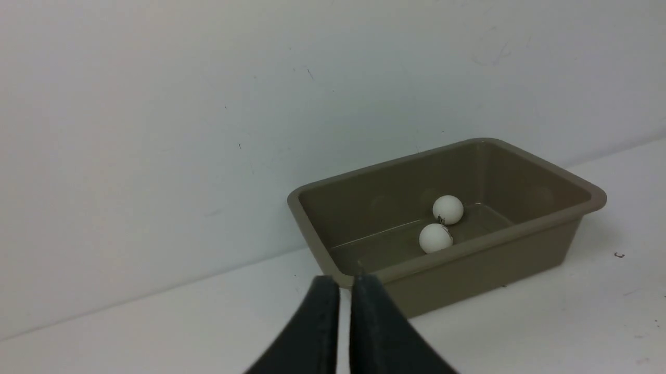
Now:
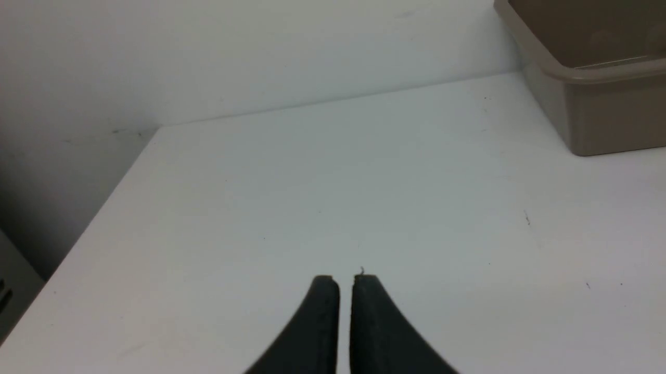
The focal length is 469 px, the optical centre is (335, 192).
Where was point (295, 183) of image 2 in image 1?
out of view
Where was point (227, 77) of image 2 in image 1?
[35, 292]
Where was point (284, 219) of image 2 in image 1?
out of view
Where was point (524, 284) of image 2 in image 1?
out of view
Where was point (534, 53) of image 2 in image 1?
[320, 257]
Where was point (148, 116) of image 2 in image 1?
out of view
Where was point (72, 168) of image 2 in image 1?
out of view
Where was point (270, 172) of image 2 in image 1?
out of view
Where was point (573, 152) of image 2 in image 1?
hidden
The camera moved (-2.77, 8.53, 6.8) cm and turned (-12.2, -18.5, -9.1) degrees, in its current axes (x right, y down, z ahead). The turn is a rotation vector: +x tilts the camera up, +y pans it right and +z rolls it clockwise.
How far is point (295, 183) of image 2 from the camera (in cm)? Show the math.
Same point in image 1: out of view, so can't triangulate
Estimated depth: about 44.3 cm
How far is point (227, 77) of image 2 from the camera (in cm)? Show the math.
Same point in image 1: (35, 292)
Lens distortion: small
Corrected for the turn = (35, 292) rotated by (12.2, 18.5, 9.1) degrees = (217, 153)
Parallax in y = 153 - 77 = 76 px
Pixels from centre = 153 - 192 = -39 px
Depth = (focal length * move down - pixels from centre * move ahead) / parallax = (469 * 8.53 - (-39) * 6.8) / 76 = (4000.57 - (-265.2)) / 76 = 4265.77 / 76 = 56.1 cm
